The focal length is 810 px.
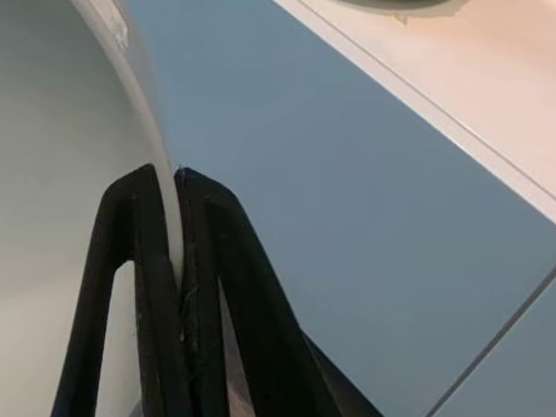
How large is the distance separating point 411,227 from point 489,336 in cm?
9.9

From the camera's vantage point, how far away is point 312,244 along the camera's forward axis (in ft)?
2.500

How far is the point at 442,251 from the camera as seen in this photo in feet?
2.134

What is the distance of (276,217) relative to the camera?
0.784 m

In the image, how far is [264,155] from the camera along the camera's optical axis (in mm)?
756

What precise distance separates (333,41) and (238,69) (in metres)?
0.115

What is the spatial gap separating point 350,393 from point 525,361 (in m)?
0.305

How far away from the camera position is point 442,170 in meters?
0.619

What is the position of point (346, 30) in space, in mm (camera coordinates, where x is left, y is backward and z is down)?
(-49, -657, -139)

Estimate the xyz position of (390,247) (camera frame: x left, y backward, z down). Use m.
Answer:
(-0.086, -0.689, 0.032)

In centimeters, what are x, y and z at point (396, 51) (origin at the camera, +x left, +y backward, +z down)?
(-8.5, -65.2, -12.0)

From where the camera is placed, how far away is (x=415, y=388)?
742 mm

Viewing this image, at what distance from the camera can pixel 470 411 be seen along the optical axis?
0.704 meters

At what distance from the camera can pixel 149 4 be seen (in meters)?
0.785

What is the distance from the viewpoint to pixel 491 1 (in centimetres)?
72.7
